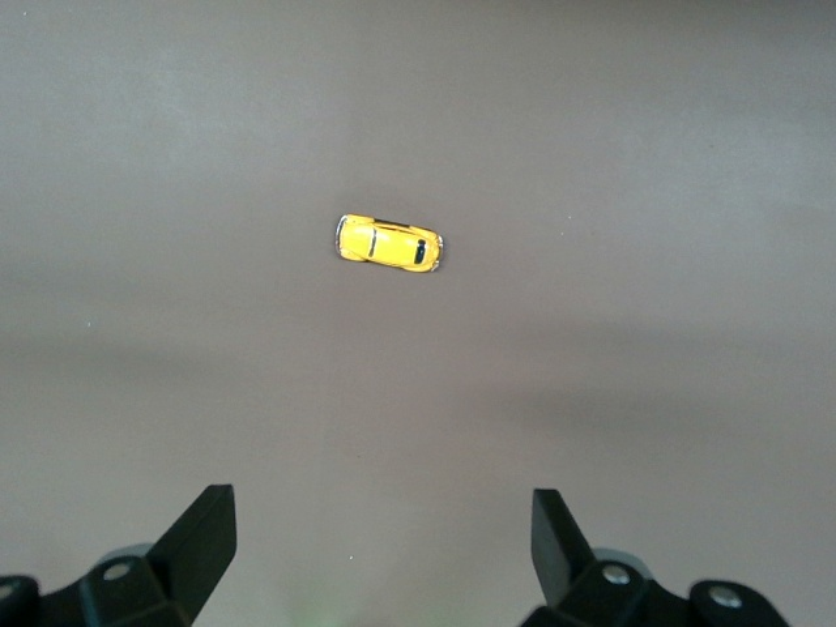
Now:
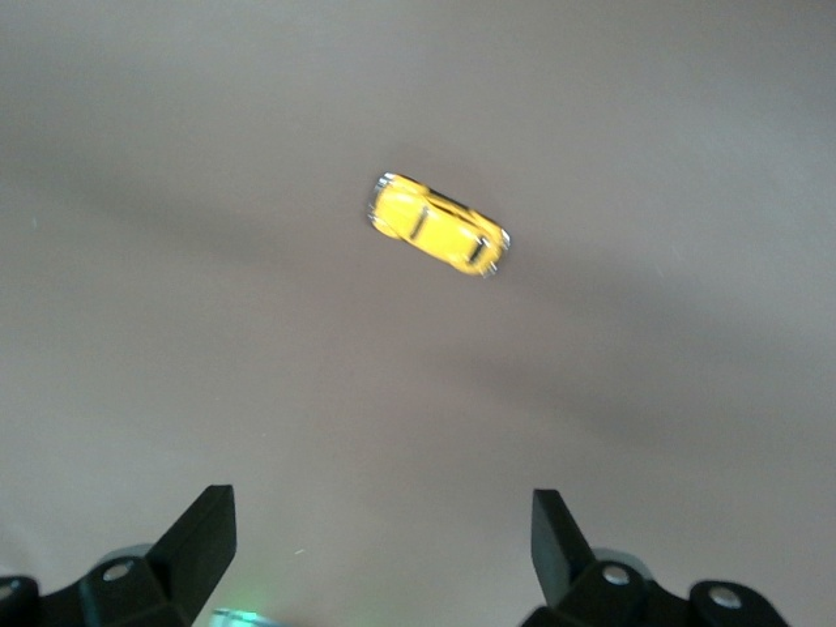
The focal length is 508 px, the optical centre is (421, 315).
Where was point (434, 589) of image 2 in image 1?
[474, 560]
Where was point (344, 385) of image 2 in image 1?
[351, 391]
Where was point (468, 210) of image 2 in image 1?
[407, 226]
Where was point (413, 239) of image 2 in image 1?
[372, 257]
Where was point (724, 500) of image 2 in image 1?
[683, 406]
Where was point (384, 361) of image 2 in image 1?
[377, 361]
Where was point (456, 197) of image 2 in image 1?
[397, 221]
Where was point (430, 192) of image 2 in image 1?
[376, 220]
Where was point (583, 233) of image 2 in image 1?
[496, 221]
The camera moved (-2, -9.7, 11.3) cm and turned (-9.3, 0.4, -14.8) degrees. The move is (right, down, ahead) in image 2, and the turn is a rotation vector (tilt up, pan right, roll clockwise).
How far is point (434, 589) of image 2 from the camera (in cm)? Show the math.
Same point in image 1: (474, 560)
Lens distortion: small
Without the rotation = (474, 560) rotated by (9.3, -0.4, 14.8) degrees = (417, 470)
Shift in y = 470 - 589 = -119 px
Pixels from centre = 470 - 315 = 155 px
Depth = (focal length * move down - pixels from centre * move ahead) / shift = (508 * (-9.7) - 155 * 11.3) / (-119) = (-4927.6 - 1751.5) / (-119) = -6679.1 / (-119) = 56.1 cm
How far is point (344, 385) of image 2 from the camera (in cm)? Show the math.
Same point in image 1: (351, 391)
Lens distortion: small
Without the rotation = (351, 391) rotated by (9.3, -0.4, 14.8) degrees = (342, 288)
Shift in y = 288 - 385 = -97 px
Pixels from centre = 288 - 315 = -27 px
Depth = (focal length * move down - pixels from centre * move ahead) / shift = (508 * (-9.7) - (-27) * 11.3) / (-97) = (-4927.6 - (-305.1)) / (-97) = -4622.5 / (-97) = 47.7 cm
